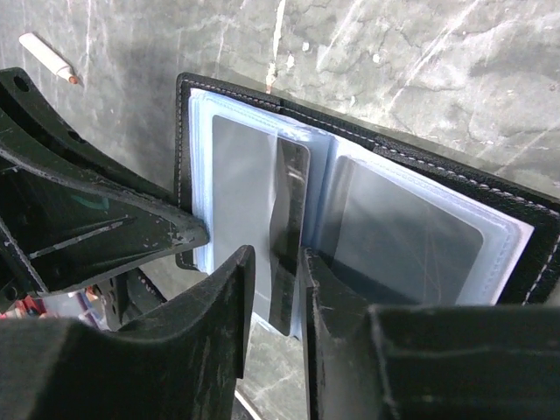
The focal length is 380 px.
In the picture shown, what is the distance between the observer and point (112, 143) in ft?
0.916

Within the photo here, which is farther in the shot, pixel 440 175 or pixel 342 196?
pixel 342 196

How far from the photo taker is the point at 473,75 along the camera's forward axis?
9.5cm

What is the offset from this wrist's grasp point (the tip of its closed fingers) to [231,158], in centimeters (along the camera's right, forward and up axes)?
(-1.9, 0.8, 3.9)

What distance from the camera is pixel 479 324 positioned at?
1.27 inches

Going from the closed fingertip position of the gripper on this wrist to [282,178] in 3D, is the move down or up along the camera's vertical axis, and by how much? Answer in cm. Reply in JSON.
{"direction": "up", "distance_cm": 2.9}

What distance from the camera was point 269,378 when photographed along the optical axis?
208 mm

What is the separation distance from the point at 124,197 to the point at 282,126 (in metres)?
0.088

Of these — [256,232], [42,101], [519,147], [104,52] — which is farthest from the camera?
[104,52]

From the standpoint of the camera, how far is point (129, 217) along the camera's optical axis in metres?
0.183

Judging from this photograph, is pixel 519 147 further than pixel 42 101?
No

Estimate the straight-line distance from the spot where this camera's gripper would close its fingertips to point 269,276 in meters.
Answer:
0.017

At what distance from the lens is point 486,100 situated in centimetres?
9.4

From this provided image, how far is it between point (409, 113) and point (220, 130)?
7.8 centimetres

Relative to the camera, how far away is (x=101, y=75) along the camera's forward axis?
262mm

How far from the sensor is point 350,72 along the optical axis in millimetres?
121

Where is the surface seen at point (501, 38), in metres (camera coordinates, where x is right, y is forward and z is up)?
(0.053, 0.088, 0.041)

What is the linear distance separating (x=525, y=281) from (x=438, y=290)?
0.023 m

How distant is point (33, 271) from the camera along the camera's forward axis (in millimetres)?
174

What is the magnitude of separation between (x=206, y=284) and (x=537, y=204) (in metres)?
0.086

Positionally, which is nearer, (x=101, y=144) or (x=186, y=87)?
(x=186, y=87)

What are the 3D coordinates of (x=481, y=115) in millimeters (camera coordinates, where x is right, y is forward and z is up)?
(52, 96, 25)

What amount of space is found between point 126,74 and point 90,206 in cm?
9.8

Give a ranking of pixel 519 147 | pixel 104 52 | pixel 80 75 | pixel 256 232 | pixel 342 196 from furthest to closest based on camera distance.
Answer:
pixel 80 75
pixel 104 52
pixel 256 232
pixel 342 196
pixel 519 147

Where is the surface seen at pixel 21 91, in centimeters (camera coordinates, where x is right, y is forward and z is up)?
(-12.1, 18.0, 5.6)

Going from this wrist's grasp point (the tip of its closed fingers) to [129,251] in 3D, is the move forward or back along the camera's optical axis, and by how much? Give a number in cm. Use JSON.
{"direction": "forward", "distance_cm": 4.1}

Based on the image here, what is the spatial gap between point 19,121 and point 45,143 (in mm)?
14
